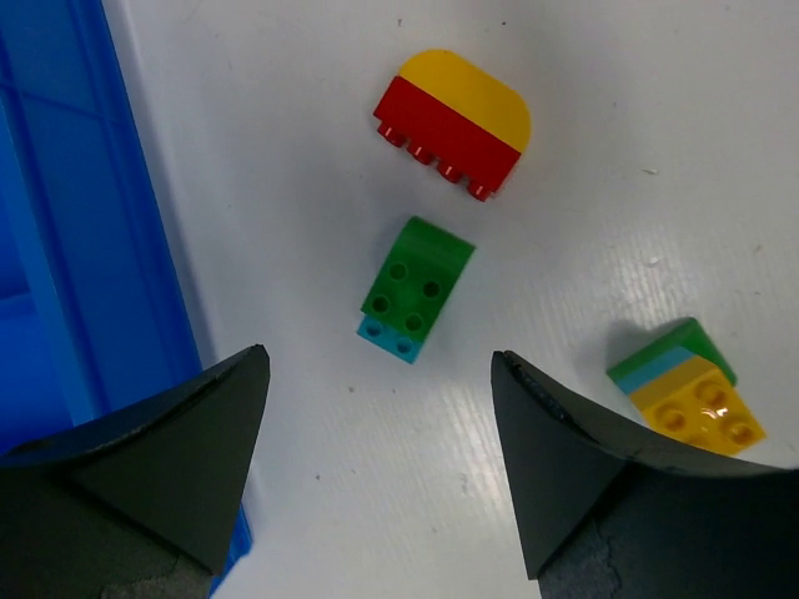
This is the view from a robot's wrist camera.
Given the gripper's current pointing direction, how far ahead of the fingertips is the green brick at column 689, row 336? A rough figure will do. 5 cm
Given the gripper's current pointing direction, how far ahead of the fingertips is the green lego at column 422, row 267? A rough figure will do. 6 cm
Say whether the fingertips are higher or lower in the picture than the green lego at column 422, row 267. lower
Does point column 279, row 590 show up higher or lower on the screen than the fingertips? lower
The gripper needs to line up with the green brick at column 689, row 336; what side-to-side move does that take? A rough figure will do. 13 cm right
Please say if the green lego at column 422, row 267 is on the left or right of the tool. right
